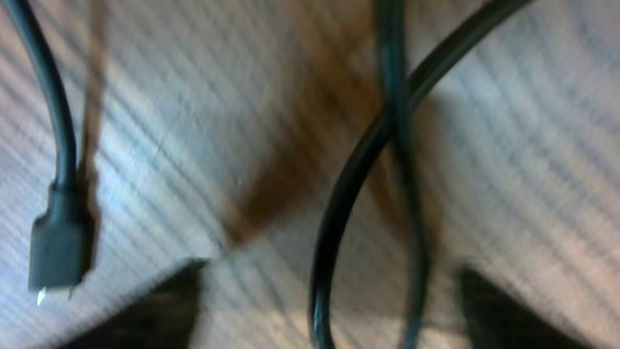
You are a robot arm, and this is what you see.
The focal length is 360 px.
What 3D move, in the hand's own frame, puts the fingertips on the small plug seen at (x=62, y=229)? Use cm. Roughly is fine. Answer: 7 centimeters left; 1 centimeter up; 1 centimeter forward.
